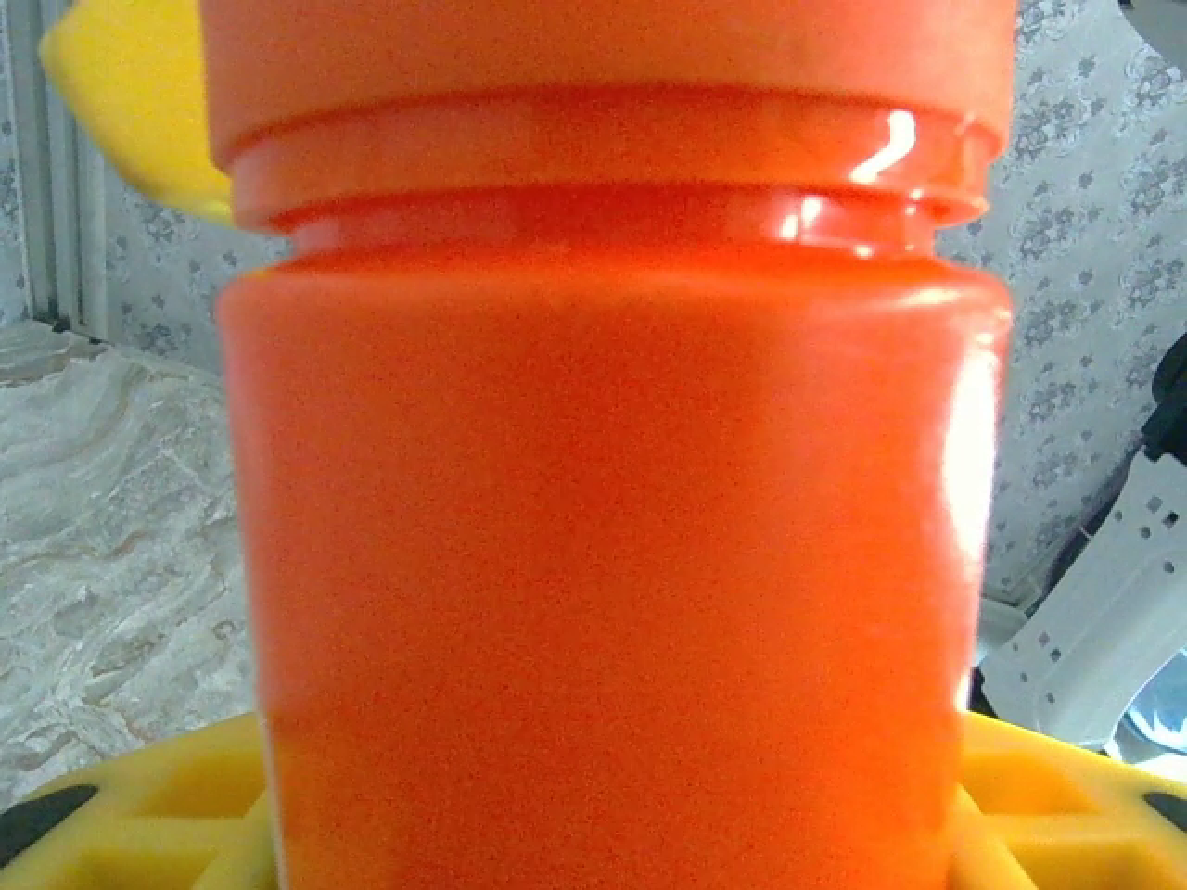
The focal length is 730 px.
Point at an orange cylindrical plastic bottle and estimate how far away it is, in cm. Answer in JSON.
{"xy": [616, 379], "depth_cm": 4.3}
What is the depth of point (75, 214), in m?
0.591
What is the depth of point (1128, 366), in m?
0.667
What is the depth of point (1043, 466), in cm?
73.5
